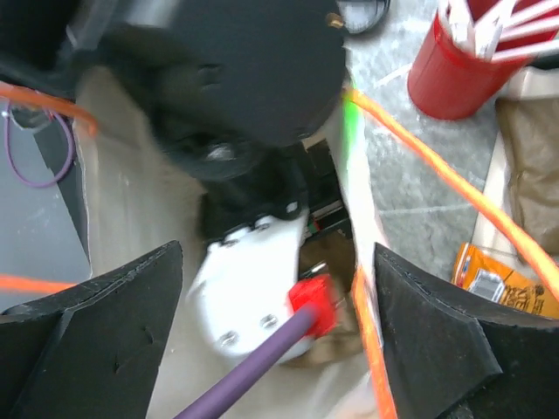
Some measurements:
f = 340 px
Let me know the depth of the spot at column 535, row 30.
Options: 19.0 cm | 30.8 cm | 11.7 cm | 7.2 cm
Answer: 30.8 cm
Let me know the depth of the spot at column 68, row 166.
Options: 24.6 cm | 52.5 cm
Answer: 52.5 cm
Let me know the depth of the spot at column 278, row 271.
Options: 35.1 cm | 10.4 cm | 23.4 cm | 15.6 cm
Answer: 15.6 cm
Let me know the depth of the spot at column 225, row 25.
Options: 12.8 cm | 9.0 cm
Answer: 9.0 cm
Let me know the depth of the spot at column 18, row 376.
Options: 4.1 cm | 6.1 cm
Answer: 6.1 cm
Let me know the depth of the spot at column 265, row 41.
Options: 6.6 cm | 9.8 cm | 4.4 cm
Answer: 9.8 cm
